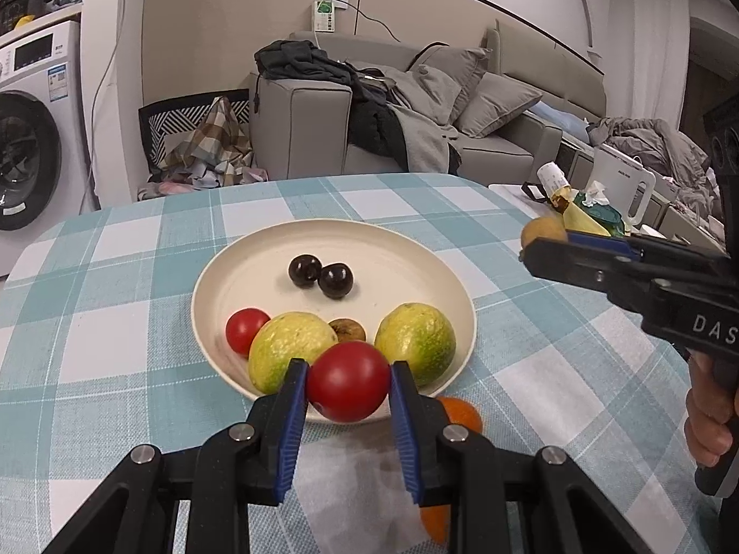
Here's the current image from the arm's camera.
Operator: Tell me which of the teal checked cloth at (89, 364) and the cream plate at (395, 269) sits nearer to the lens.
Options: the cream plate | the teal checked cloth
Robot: the teal checked cloth
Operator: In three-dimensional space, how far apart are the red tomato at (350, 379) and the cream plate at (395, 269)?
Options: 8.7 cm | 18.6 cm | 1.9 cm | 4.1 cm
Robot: 18.6 cm
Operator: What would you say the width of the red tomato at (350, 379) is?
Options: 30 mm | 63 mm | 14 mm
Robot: 30 mm
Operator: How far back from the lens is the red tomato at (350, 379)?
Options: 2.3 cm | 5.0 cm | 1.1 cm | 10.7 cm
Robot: 10.7 cm
